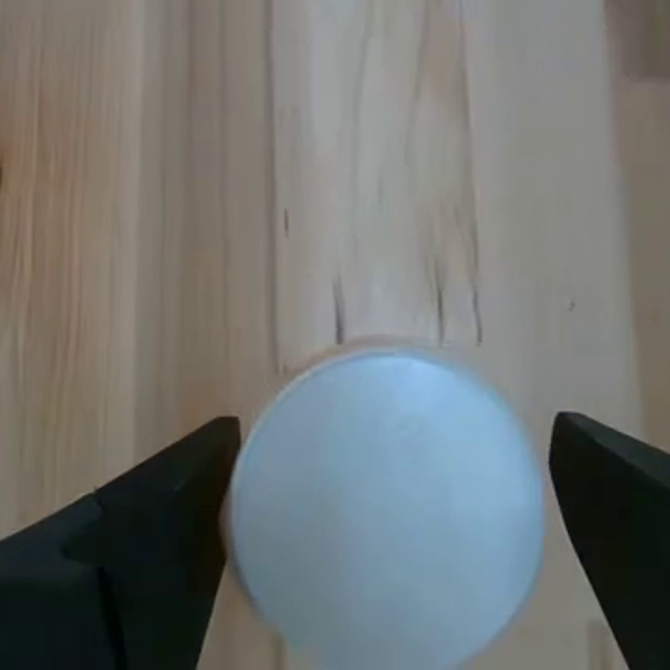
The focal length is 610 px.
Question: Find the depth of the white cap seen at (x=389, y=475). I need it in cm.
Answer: 8.4 centimeters

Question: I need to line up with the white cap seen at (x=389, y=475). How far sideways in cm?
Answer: 0.4 centimeters to the left

